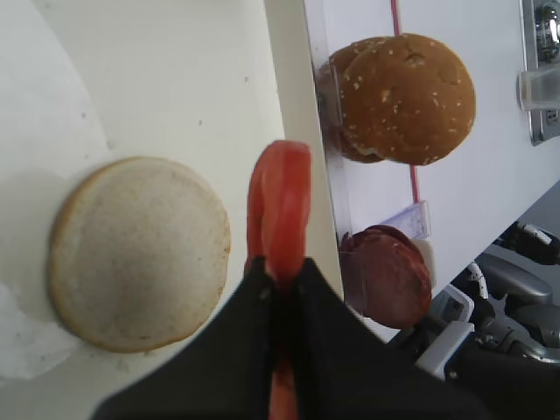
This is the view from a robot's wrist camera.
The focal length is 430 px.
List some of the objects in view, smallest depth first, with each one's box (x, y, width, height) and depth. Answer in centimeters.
1. bottom bun: [49, 158, 181, 195]; 18.7 cm
2. red meat slice: [341, 226, 90, 103]; 27.9 cm
3. clear plastic container: [304, 0, 126, 341]; 35.8 cm
4. clear plastic container: [518, 65, 42, 46]; 73.6 cm

